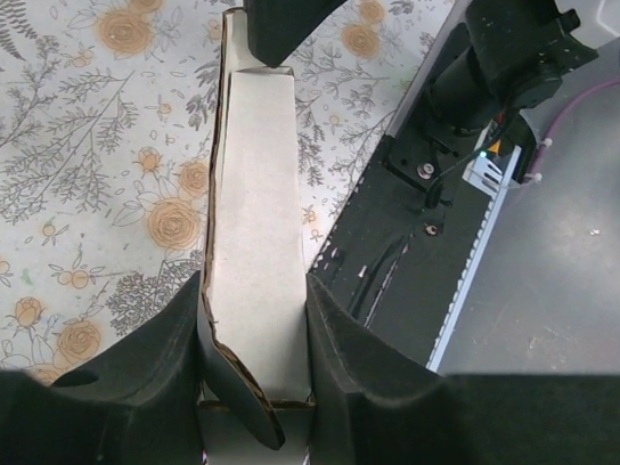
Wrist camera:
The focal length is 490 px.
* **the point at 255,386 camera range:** 10.2 centimetres
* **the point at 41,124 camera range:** 35.1 centimetres
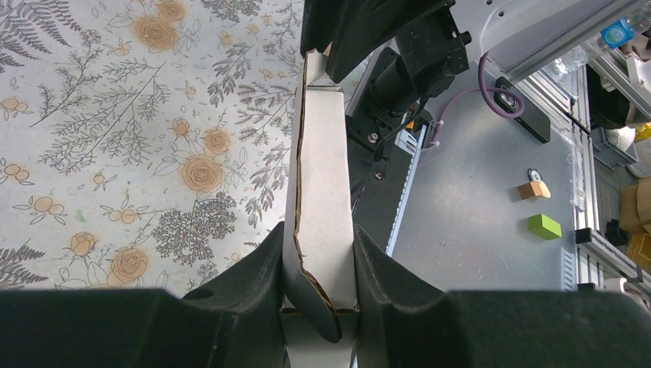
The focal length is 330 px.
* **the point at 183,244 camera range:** 30.6 centimetres
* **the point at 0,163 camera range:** 26.4 centimetres
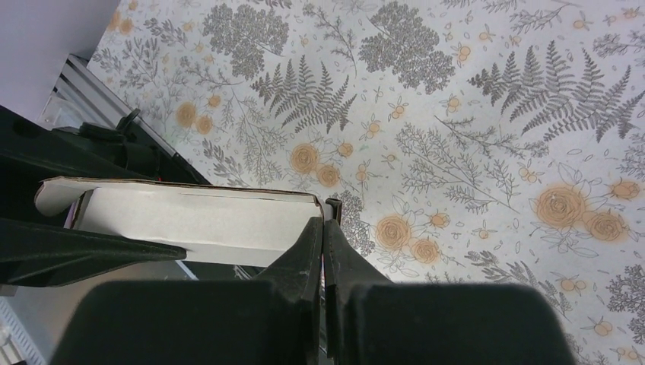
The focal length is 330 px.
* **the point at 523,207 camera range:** 34.3 centimetres
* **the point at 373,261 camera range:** 39.5 centimetres
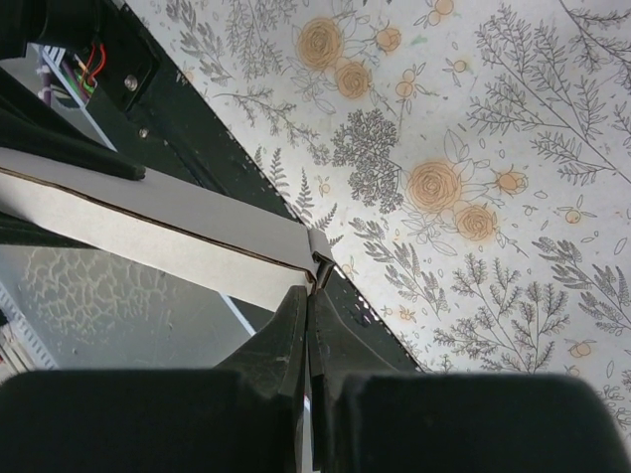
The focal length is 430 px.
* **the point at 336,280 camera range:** 39.0 centimetres
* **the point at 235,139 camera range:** 40.4 centimetres
